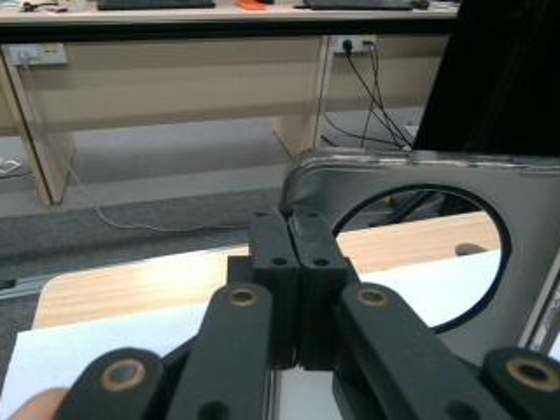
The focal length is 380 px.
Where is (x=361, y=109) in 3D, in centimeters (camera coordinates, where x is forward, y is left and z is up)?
(178.0, -37.0, 46.3)

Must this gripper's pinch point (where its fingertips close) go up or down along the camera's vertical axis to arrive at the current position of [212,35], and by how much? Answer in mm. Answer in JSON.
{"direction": "up", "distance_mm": 502}

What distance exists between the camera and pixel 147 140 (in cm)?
214.5

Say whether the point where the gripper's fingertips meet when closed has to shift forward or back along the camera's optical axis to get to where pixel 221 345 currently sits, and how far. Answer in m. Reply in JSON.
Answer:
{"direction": "back", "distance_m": 0.057}

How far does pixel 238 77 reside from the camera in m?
1.549

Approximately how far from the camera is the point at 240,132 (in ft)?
7.541

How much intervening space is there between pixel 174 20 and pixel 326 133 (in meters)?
1.351

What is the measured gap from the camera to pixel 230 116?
5.409 ft

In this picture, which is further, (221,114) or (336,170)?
(221,114)

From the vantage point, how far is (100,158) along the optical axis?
195.0 cm

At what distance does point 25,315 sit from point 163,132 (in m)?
1.380

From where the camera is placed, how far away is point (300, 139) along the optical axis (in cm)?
191.7

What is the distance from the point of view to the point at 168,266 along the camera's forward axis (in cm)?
47.4

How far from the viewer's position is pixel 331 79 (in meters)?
1.655

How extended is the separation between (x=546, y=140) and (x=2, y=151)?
2.405 m

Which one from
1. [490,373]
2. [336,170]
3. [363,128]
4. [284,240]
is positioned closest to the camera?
[490,373]

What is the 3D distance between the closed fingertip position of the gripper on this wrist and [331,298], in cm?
3.8

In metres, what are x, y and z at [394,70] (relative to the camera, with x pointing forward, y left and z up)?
(1.692, -0.496, 0.607)

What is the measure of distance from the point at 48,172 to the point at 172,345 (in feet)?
4.878

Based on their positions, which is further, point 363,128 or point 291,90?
point 363,128

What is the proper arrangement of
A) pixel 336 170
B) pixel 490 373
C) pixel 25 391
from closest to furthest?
pixel 490 373 → pixel 336 170 → pixel 25 391

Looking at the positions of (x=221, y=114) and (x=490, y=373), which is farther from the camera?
(x=221, y=114)

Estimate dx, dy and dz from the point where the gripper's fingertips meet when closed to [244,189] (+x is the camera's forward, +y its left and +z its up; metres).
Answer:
(1.682, 0.174, 0.103)

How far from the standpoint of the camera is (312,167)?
114mm

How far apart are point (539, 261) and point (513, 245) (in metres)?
0.012

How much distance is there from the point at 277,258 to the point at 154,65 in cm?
153.3

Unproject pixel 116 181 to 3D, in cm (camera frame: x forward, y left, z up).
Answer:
(178.7, 79.5, 14.0)
